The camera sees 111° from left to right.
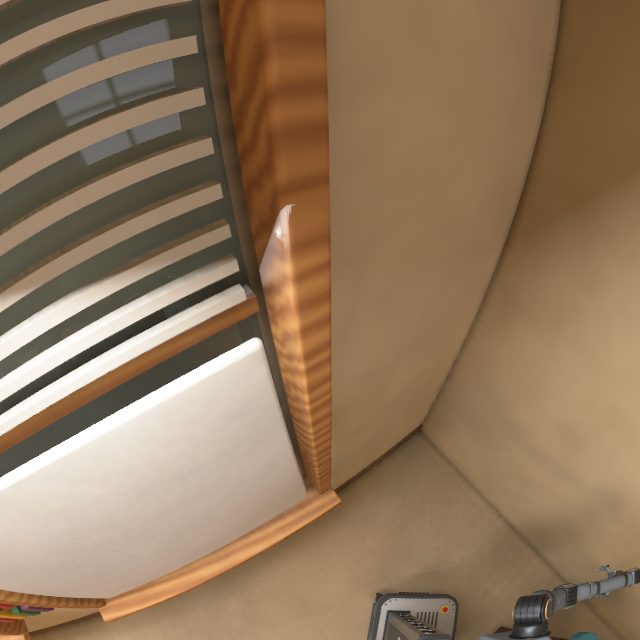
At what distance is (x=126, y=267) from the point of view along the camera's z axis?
0.286 m

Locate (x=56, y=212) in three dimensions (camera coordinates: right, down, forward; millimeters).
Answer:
(-219, -89, 203)

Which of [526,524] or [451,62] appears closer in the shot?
[451,62]

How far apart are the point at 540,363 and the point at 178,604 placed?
243.5 centimetres

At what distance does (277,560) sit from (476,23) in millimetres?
2461

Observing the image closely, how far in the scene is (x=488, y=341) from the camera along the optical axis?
1.342m

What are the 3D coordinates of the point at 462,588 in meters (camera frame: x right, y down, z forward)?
(0.891, 1.678, 1.451)

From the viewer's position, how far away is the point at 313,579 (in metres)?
1.579

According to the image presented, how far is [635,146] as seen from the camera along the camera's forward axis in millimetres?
495

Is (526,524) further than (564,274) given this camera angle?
Yes

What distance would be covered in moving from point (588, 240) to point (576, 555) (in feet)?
6.082

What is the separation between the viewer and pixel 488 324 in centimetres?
130.1

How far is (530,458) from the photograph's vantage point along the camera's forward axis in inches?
53.40

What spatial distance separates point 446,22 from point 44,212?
0.605 m

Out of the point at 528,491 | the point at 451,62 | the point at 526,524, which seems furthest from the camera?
the point at 526,524

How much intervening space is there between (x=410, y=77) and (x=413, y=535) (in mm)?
2244

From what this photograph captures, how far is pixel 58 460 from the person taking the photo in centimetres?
31.8

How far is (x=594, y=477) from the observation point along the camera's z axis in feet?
3.301

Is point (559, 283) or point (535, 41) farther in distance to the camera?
point (559, 283)

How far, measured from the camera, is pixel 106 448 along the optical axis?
365 mm

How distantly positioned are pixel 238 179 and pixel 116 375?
295mm

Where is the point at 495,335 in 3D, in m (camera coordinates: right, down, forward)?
(0.757, 0.067, 1.291)

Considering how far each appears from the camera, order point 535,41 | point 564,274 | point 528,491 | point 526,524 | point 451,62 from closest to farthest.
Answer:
point 451,62
point 535,41
point 564,274
point 528,491
point 526,524
